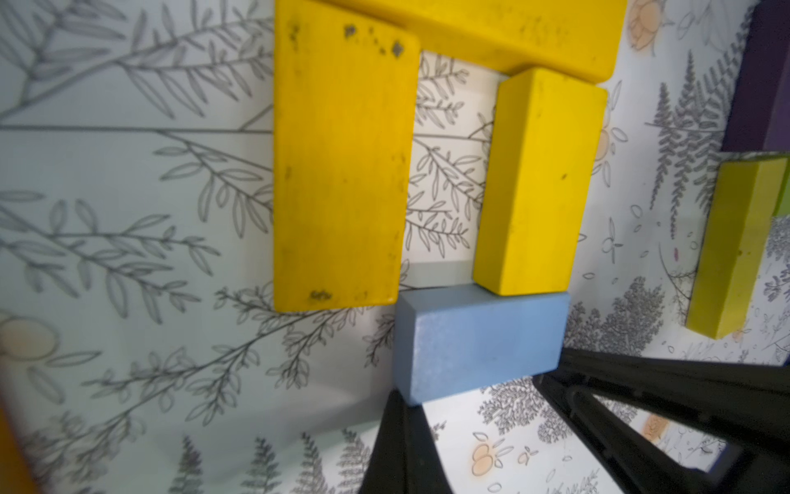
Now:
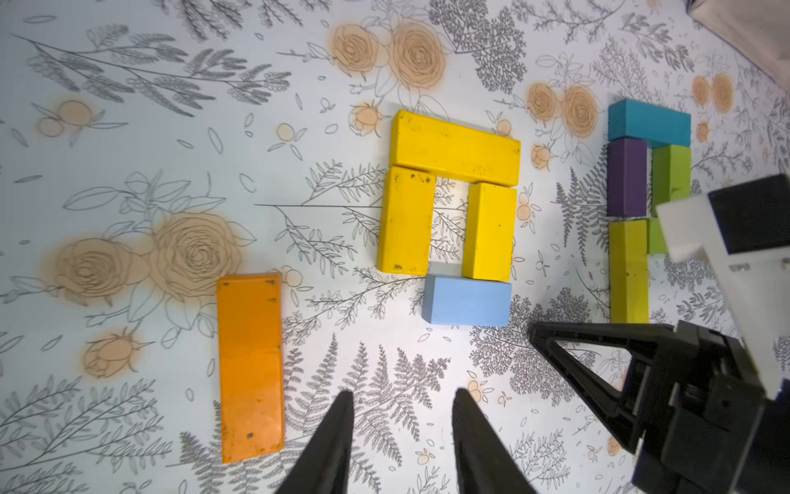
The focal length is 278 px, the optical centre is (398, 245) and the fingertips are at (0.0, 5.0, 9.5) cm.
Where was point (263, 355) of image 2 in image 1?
out of view
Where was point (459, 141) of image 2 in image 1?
out of view
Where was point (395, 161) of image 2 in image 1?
out of view
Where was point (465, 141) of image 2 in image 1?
out of view
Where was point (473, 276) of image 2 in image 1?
[500, 291]
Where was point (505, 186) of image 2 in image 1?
[586, 81]
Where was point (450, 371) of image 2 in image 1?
[444, 442]
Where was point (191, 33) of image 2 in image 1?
out of view
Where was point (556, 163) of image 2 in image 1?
[668, 39]
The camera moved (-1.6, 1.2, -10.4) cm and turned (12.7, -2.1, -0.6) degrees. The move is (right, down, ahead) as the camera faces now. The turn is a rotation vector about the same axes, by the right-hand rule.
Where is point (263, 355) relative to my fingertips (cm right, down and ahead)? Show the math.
Same point in image 1: out of view, so can't triangulate
Depth ~ 14.3 cm
Right of the camera ~ -6.9 cm
Down from the camera ~ 5.3 cm
Offset = (right, down, depth) - fingertips = (-6.9, 5.3, 14.3) - (0.0, 5.0, 9.5) = (-6.9, 0.3, 4.8) cm
If I closed now, would that point be between the fingertips? no
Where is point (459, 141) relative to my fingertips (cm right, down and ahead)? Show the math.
Same point in image 1: out of view, so can't triangulate
Depth ~ 17.7 cm
Right of the camera ~ 3.9 cm
Down from the camera ~ -6.2 cm
Offset = (right, down, depth) - fingertips = (3.9, -6.2, 17.7) - (0.0, 5.0, 9.5) = (3.9, -11.2, 8.2) cm
If I closed now, would that point be between the fingertips? no
